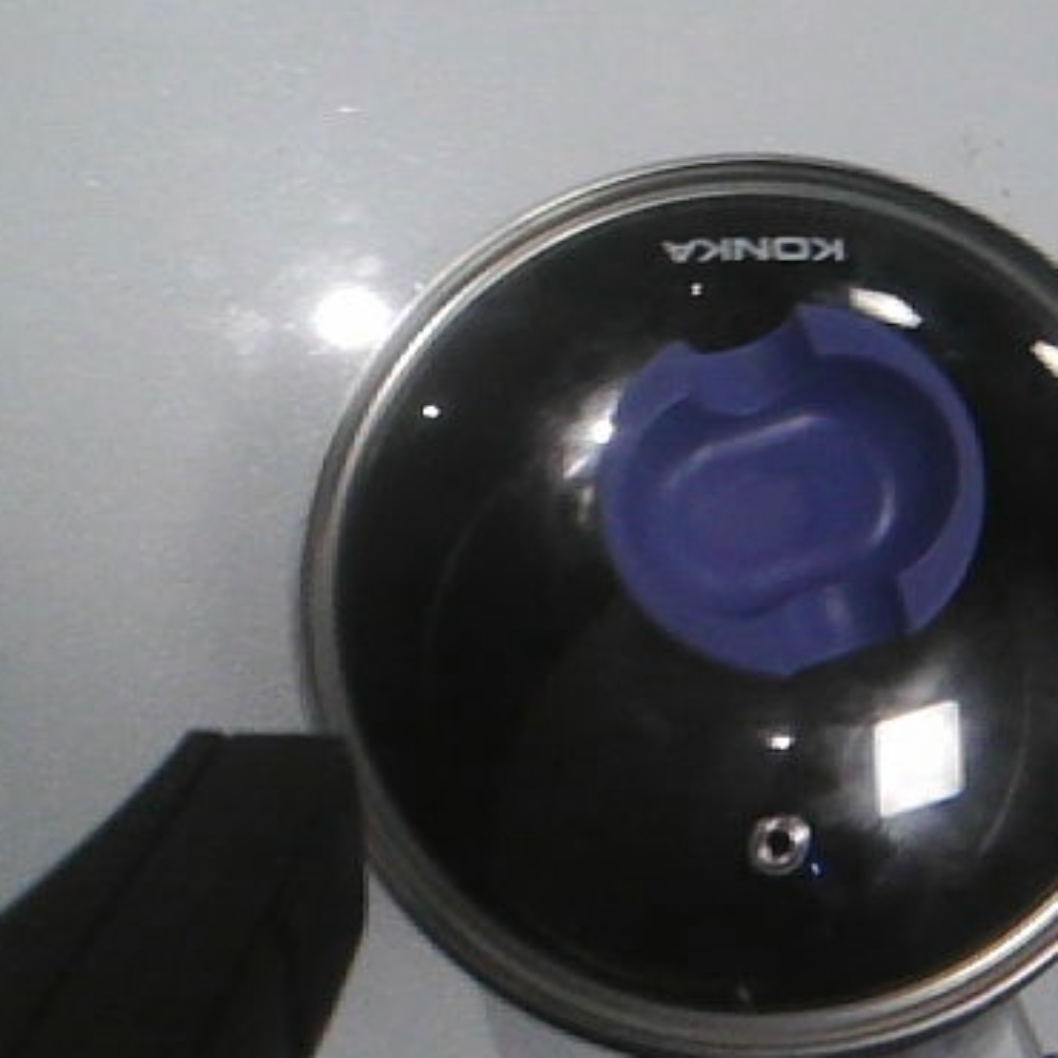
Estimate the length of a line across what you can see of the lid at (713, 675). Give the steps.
True span ≈ 17.5 cm
Edges: (530, 1004), (971, 215)
Span in the image = √((971 − 530)² + (1004 − 215)²) = 904 px
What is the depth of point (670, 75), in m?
0.396
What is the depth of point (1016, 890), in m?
0.242
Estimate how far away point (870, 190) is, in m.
0.293
